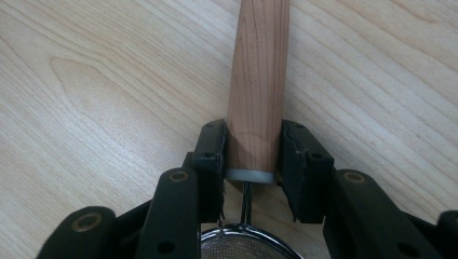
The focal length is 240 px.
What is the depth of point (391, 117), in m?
0.113
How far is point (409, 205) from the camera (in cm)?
10.9
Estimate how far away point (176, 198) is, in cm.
6.3
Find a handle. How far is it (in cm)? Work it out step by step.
Position in the image: (261, 40)
Opposite edges: (231, 87), (283, 92)
Apparent size = √((283 - 231)² + (92 - 87)²) = 52 px
Actual size ≈ 2.1 cm
Distance = focal length · actual size / apparent size = 240 · 2.1 / 52 = 9.7 cm
